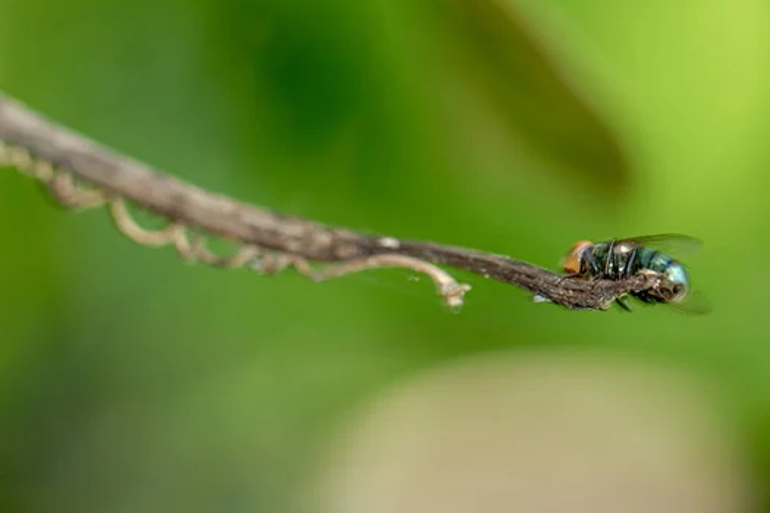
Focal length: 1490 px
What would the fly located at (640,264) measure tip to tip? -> about 0.4 inches
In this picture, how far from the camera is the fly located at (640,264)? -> about 4.1 inches
